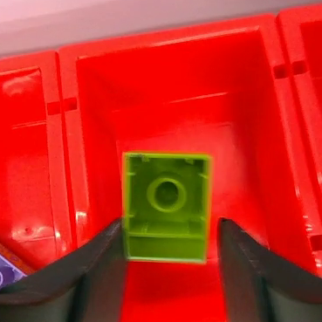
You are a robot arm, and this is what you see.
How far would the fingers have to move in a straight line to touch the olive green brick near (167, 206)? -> 1.0 centimetres
